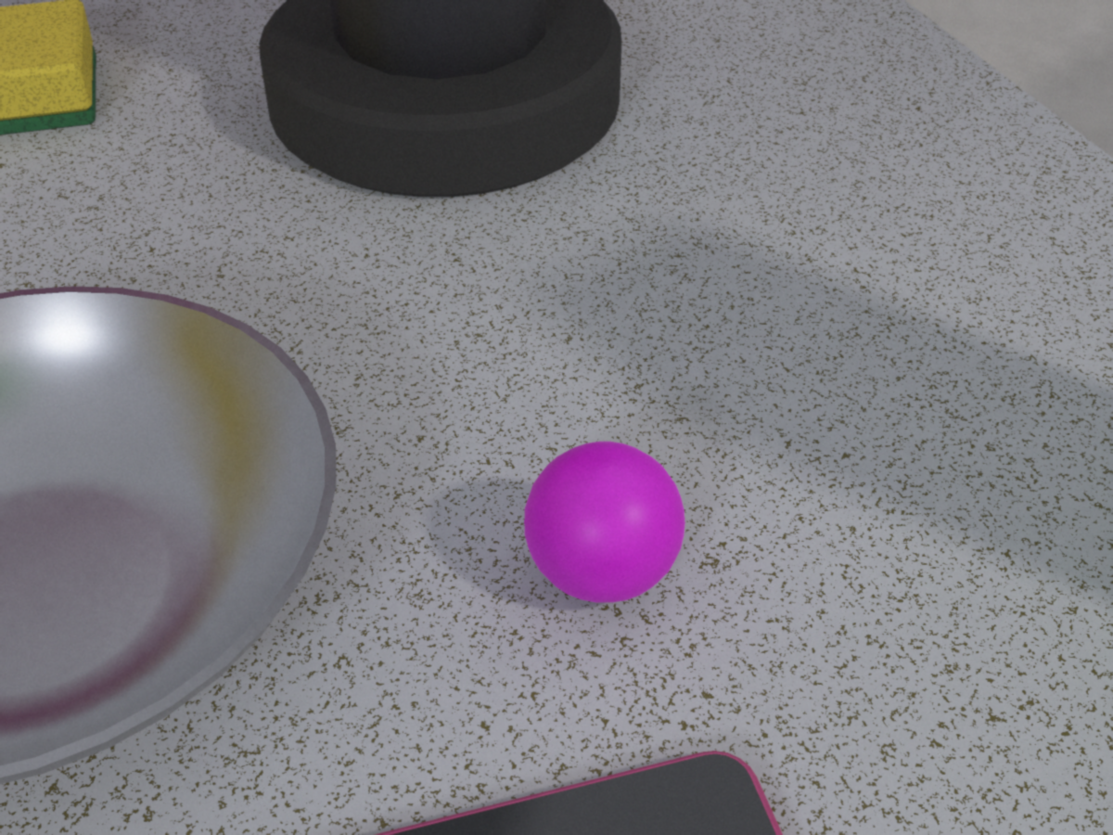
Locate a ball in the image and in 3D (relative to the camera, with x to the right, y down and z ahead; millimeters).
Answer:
(604,521), at (12, 26, 343)

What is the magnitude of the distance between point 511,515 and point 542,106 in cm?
17.5

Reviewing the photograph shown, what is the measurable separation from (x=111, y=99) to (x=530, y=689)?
0.341 meters

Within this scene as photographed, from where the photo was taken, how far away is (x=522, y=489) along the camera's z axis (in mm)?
403

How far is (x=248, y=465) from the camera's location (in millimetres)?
388

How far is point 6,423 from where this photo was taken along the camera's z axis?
40.6 centimetres

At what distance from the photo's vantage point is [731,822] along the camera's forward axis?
0.315 m

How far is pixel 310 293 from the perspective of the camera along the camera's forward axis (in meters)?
0.470

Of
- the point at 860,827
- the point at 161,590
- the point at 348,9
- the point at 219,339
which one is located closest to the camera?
the point at 860,827

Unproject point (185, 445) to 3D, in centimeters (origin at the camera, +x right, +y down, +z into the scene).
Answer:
(-10.9, 0.8, 40.0)

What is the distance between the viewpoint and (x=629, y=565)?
34.7 centimetres

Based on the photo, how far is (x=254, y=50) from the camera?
1.950 ft

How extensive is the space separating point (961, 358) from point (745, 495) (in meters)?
0.098

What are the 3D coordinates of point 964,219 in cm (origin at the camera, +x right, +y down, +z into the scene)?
(15.0, -7.3, 50.3)

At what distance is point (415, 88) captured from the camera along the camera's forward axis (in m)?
0.502

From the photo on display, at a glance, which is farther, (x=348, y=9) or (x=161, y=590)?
(x=348, y=9)

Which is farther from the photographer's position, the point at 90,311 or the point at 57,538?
the point at 90,311

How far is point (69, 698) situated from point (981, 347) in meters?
0.298
